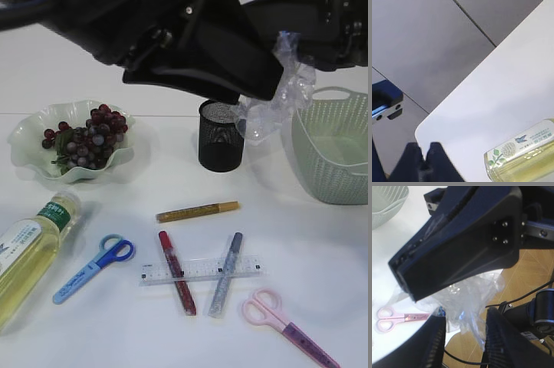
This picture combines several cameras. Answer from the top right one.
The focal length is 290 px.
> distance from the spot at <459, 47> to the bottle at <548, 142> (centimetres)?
95.7
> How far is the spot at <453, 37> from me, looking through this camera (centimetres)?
134.6
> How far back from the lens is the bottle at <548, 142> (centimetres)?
47.4
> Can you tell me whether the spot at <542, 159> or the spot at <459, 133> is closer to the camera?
spot at <542, 159>
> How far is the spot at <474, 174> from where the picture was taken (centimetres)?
60.7
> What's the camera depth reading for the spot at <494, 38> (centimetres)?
141.0
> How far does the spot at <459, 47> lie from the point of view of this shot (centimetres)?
137.8
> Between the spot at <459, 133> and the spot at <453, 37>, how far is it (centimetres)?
71.2
